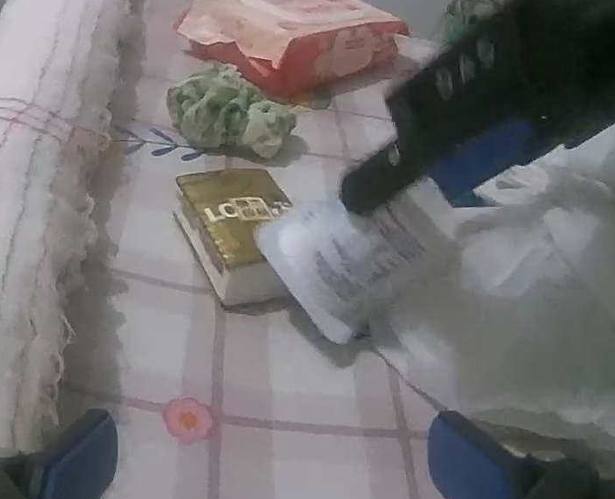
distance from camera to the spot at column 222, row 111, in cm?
Depth: 39.8 centimetres.
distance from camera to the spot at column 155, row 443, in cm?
Depth: 23.5 centimetres.
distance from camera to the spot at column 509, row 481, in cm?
Depth: 10.0 centimetres.
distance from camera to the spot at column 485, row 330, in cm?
Depth: 26.8 centimetres.
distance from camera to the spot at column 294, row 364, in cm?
Depth: 28.7 centimetres.
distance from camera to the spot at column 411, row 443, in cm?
Depth: 26.5 centimetres.
